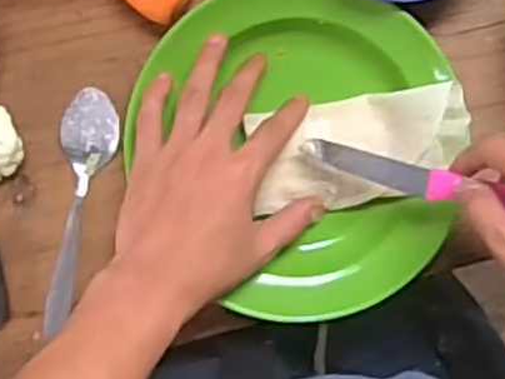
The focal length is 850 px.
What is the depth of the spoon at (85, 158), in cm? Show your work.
Edge pixels: (80, 90), (59, 332)
Actual span across the view: about 15.7 cm
Apparent span = sqrt((80 - 59)^2 + (332 - 90)^2) = 243 px
Distance from the camera = focal length * actual span / apparent span = 850 * 15.7 / 243 = 54.9 cm
